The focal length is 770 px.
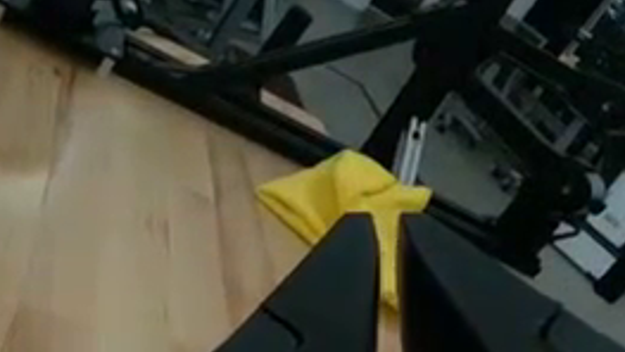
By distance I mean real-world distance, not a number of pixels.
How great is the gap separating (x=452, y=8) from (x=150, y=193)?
39.2cm

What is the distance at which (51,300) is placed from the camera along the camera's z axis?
17.09 inches

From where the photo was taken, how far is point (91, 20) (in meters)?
0.729

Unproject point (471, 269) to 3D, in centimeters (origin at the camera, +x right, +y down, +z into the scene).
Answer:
(1.8, 1.0, 8.6)

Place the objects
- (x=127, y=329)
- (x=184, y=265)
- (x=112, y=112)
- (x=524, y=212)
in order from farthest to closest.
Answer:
1. (x=524, y=212)
2. (x=112, y=112)
3. (x=184, y=265)
4. (x=127, y=329)

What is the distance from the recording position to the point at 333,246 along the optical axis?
93mm

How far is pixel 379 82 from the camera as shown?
4.272m

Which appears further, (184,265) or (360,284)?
(184,265)

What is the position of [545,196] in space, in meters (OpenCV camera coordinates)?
(0.279, 0.024, 0.921)

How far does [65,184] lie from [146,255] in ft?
0.251

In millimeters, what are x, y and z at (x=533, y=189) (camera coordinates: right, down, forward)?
(268, 15, 930)

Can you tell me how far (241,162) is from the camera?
29.49 inches

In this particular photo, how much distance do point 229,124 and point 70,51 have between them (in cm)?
17.5

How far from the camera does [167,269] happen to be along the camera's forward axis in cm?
52.5

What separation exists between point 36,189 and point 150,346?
13.9 cm

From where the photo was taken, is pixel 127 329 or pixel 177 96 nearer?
pixel 127 329

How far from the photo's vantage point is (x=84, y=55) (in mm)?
740

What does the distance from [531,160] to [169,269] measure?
1.777ft

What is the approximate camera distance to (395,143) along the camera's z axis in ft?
2.755

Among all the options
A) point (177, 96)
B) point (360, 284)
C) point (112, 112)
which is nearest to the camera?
point (360, 284)

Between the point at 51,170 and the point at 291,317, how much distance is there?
50.0 cm

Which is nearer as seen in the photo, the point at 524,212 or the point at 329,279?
the point at 329,279

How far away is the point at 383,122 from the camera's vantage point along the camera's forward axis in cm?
84.6
